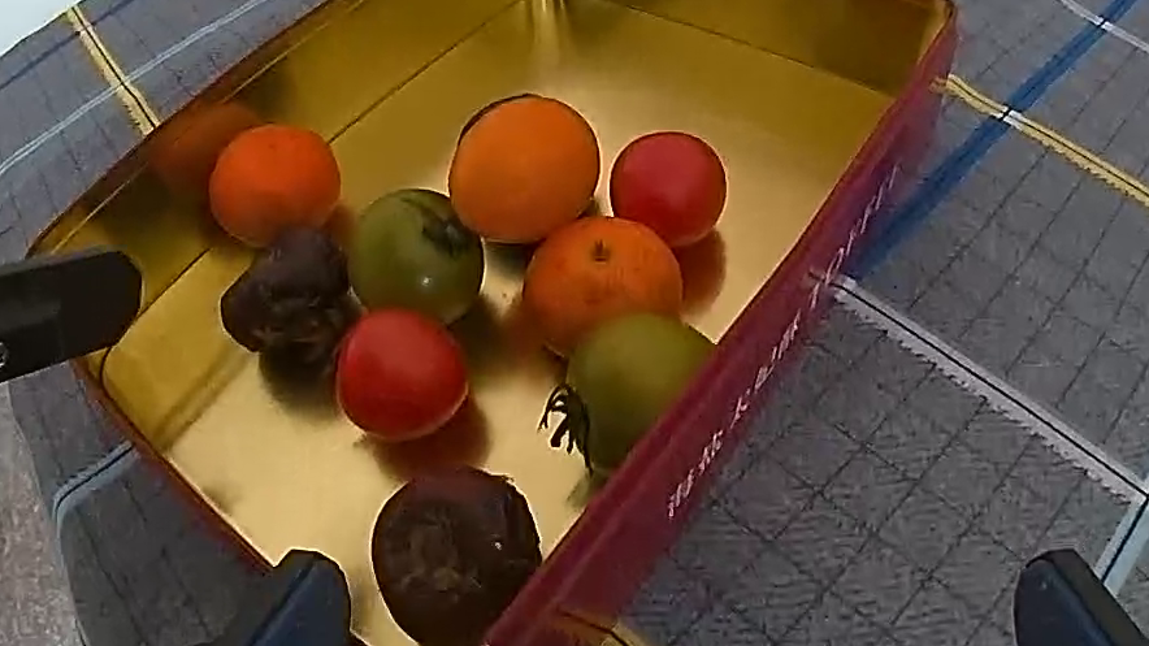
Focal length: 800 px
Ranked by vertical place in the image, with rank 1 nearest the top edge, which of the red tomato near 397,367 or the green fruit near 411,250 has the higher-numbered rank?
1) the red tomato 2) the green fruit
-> 1
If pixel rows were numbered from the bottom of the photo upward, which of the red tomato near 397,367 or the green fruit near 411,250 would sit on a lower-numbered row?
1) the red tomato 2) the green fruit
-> 1
